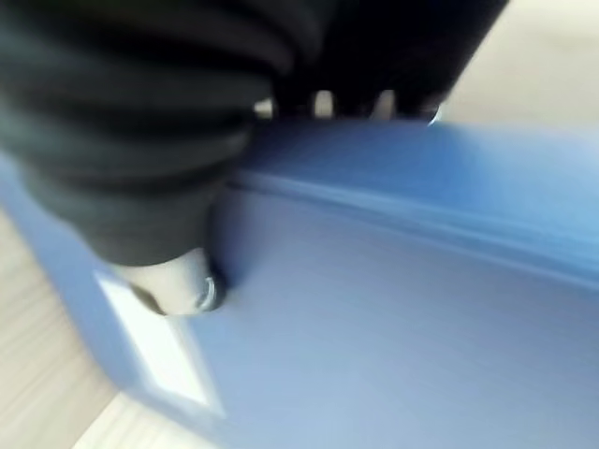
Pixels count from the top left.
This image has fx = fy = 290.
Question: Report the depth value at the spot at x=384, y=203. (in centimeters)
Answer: Maybe 6.1 centimeters.

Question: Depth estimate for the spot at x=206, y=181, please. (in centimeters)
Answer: Around 6.6 centimeters.

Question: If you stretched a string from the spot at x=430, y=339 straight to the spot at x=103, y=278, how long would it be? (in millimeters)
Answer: That's roughly 121 millimeters.

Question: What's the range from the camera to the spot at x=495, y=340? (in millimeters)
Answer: About 67 millimeters from the camera.

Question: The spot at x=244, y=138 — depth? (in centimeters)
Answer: Looks like 6.4 centimeters.

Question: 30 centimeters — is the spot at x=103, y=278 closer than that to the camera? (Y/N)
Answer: Y

